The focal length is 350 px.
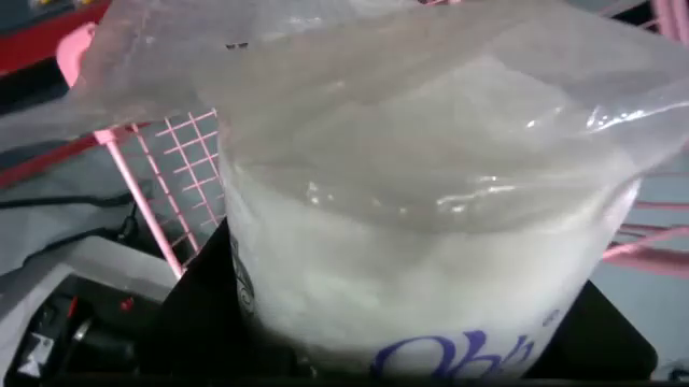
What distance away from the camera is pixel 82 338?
2.548 feet

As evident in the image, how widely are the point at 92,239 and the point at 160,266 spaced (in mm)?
143

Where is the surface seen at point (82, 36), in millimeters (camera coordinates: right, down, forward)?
(-186, -114, 249)

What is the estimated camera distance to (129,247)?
72.0 cm

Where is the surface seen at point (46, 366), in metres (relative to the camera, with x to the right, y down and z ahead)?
(-0.649, 0.372, 0.771)

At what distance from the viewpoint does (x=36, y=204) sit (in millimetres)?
824

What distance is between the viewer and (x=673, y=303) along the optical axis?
114.1 cm

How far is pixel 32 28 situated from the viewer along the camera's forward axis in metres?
0.44

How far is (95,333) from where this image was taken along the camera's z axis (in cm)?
77.5

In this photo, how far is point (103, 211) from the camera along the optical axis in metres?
0.85

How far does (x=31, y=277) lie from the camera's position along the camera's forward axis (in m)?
0.71

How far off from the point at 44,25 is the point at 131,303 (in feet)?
1.78

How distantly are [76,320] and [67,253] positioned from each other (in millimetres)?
164

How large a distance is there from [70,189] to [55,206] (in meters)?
0.06

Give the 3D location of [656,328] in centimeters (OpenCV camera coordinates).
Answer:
(102.4, 43.5, 115.8)

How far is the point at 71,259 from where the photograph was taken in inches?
28.03
